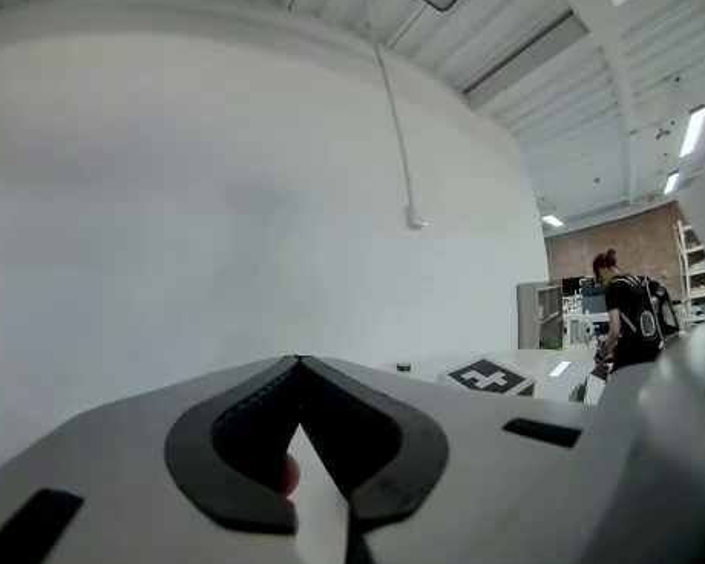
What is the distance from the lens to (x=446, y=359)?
1.00 m

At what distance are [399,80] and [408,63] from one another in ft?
1.09

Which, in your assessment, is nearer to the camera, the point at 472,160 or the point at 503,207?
the point at 472,160

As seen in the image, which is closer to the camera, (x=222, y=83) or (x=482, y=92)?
(x=222, y=83)

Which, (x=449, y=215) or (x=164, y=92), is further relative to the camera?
(x=449, y=215)

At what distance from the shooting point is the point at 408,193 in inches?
39.28

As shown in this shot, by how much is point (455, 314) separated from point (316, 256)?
0.75 meters

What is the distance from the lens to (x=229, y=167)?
1.920 feet

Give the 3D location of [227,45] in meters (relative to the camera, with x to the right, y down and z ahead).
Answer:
(-0.475, -0.991, 0.563)

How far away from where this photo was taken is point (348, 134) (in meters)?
0.85

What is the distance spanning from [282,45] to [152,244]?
1076mm

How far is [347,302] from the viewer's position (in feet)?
2.58

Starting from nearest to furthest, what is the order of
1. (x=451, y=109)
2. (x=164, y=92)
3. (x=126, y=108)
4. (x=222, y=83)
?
(x=126, y=108) < (x=164, y=92) < (x=222, y=83) < (x=451, y=109)

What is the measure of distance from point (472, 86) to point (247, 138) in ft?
6.49

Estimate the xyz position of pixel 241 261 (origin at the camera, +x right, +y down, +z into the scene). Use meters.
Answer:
(-0.312, -0.053, 0.602)

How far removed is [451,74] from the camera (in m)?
1.36

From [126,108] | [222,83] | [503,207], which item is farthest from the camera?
[503,207]

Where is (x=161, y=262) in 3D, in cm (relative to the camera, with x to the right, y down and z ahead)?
(-49.9, -3.4, 48.0)

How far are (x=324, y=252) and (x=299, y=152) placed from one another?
37.3cm

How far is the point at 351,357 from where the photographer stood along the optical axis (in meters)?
0.78

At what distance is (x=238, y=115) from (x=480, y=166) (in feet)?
5.12

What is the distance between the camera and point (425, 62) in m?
1.25

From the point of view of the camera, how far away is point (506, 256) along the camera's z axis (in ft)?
4.86
